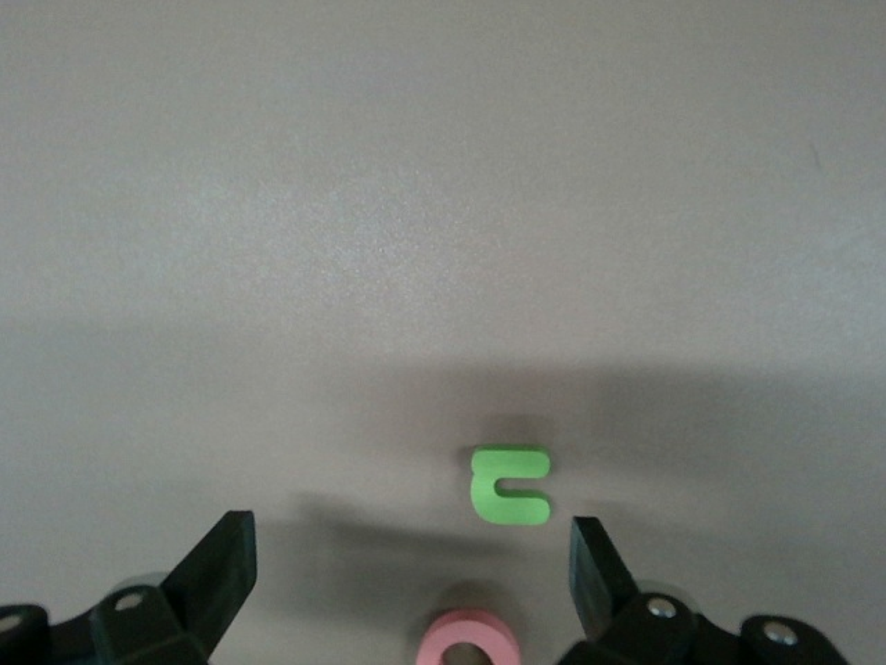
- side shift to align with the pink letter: 1.8 centimetres to the right
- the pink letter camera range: 16.7 centimetres
